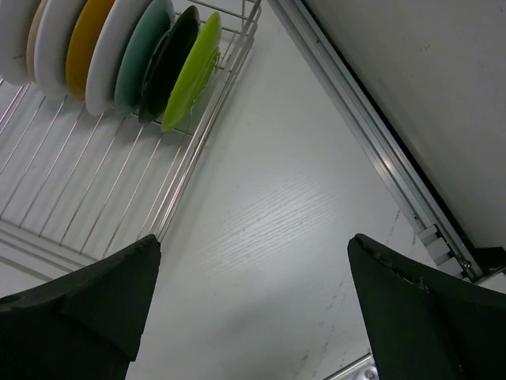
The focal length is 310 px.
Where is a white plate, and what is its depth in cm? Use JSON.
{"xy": [115, 47], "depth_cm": 29.7}
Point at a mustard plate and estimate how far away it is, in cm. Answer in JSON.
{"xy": [87, 36], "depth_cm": 31.6}
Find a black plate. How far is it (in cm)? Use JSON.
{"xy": [170, 59], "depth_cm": 31.4}
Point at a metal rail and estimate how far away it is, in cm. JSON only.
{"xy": [371, 150], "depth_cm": 44.4}
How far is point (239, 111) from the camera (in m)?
0.439
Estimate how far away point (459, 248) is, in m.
0.419
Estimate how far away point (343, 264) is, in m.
0.392
